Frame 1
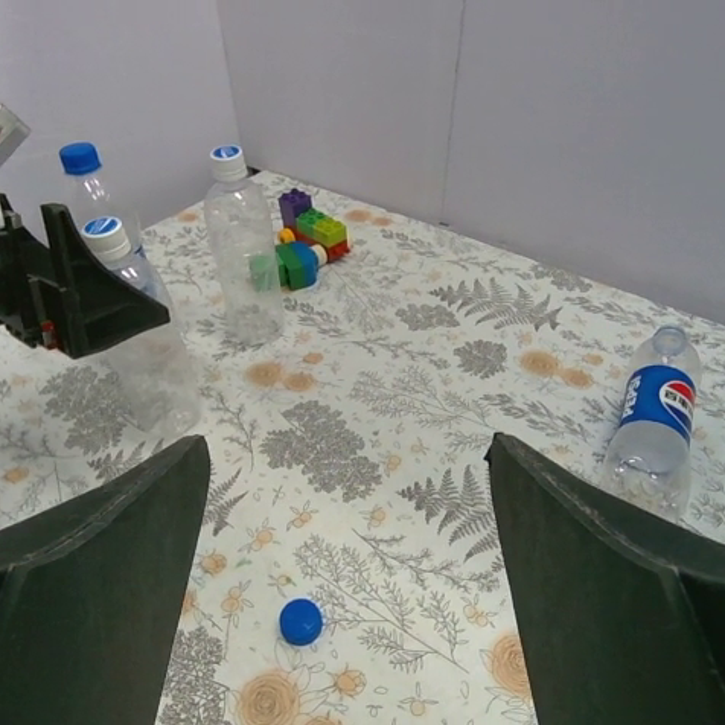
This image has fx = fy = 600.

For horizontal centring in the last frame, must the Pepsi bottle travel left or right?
left
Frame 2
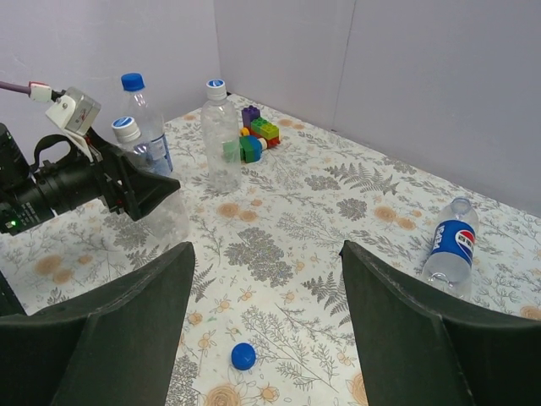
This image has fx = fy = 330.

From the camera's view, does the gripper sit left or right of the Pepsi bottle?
left
